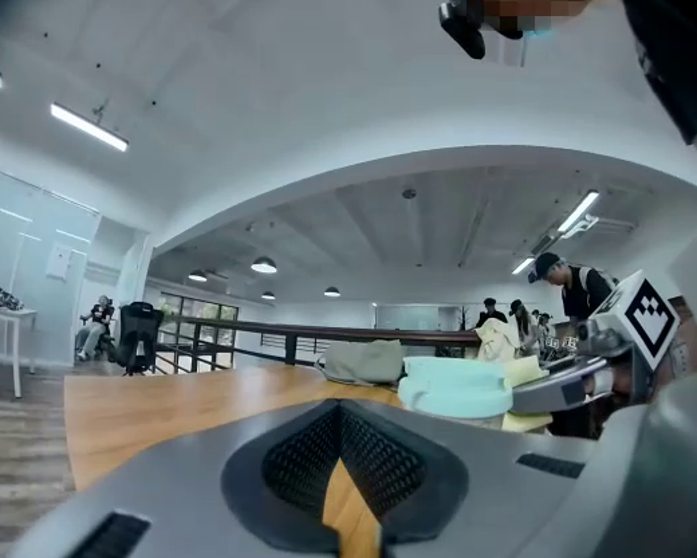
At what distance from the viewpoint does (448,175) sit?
2.978 m

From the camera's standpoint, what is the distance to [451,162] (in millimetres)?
1265

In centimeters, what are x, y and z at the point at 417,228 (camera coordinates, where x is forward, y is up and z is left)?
(455.0, 118.4, -160.0)

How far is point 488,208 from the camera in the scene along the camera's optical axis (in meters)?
3.427

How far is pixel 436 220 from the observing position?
415.0 cm

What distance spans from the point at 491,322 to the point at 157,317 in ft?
10.037

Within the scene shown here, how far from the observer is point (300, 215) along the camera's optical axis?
4541mm

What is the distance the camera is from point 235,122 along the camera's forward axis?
2353mm

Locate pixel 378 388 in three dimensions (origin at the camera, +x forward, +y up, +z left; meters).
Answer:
(0.710, -0.422, -0.119)

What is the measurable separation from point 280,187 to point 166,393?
172.2 cm

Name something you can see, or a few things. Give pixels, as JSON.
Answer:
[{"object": "container", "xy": [456, 386]}]

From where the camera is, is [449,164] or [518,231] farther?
[518,231]

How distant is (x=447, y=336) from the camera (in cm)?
90.0

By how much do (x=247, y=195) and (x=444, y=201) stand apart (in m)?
3.371

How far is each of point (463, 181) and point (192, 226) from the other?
417.8 cm

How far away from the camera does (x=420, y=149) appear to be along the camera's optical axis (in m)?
1.234

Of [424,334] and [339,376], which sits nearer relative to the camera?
[339,376]

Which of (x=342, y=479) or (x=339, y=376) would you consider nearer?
(x=342, y=479)
